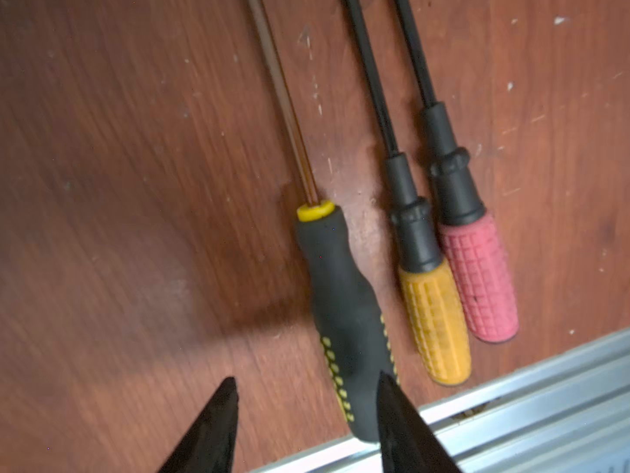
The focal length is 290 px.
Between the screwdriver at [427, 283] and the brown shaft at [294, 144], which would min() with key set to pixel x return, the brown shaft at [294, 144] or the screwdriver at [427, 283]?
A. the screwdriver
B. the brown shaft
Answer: B
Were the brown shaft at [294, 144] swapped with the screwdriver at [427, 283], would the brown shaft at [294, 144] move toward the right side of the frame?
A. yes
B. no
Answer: A
